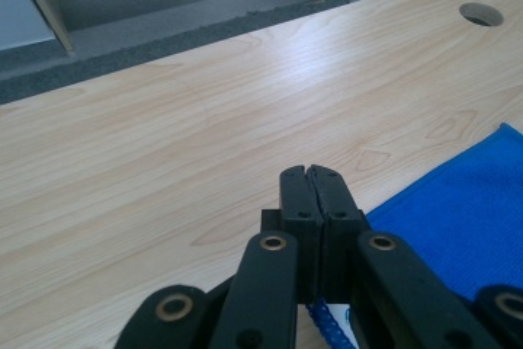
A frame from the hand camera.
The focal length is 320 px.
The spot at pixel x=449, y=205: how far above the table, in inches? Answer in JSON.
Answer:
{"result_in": 0.0}
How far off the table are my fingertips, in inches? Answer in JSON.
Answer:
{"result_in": 3.5}
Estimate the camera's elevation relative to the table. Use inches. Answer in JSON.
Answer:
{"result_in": 7.4}
